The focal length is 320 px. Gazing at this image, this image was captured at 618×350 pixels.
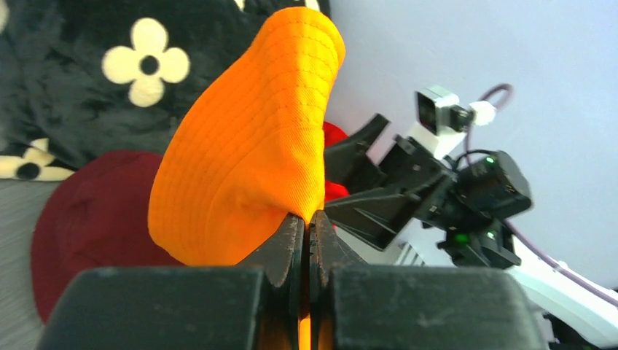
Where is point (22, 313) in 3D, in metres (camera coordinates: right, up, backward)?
(-0.366, -0.174, -0.400)

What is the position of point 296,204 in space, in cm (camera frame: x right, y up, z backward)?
(-0.5, -1.1, -12.8)

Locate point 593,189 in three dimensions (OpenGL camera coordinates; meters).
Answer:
(0.572, -0.026, -0.626)

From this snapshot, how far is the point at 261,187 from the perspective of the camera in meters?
0.14

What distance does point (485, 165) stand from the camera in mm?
338

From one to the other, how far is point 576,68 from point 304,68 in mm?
656

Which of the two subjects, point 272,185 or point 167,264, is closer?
point 272,185

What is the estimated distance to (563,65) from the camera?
0.57m

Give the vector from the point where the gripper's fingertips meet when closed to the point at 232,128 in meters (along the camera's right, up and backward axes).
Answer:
(-0.035, 0.041, -0.005)

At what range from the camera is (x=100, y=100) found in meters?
0.42

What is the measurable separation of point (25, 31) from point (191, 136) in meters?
0.37

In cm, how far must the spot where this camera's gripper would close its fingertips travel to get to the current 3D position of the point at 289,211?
1.9

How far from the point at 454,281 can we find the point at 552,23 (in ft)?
2.38

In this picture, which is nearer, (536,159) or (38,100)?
(38,100)

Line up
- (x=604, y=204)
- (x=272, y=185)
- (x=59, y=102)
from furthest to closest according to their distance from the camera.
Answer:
1. (x=604, y=204)
2. (x=59, y=102)
3. (x=272, y=185)

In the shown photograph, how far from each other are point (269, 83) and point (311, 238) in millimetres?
79

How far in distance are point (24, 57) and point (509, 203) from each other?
603 millimetres

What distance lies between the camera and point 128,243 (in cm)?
30.7

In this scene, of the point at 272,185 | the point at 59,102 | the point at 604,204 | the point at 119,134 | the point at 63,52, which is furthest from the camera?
the point at 604,204

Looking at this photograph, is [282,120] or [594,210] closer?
[282,120]

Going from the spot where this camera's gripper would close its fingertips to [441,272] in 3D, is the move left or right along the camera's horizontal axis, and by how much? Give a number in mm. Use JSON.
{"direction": "right", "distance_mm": 17}

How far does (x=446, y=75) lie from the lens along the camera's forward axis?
0.68 meters

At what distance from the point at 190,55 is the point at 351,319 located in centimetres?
49.2

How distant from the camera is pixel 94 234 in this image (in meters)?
0.30

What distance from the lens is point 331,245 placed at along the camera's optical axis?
0.10m

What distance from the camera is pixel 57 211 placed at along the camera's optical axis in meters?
0.36

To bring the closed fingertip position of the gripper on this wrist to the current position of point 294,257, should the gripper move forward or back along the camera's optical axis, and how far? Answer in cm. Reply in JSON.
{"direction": "back", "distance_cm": 6.2}
